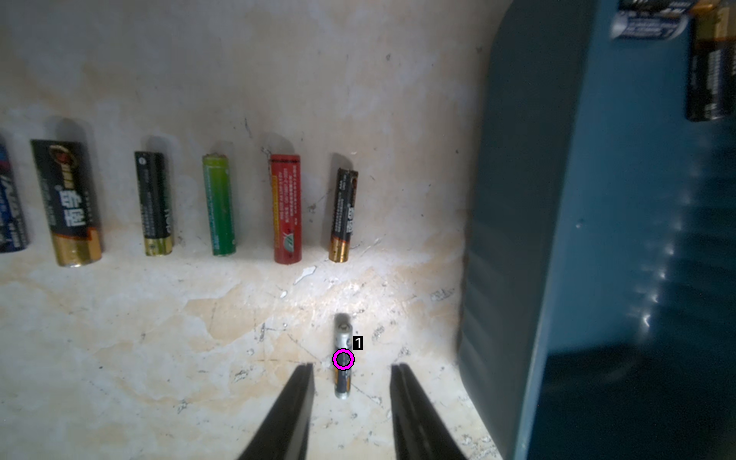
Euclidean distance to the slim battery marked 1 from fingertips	5.1 centimeters
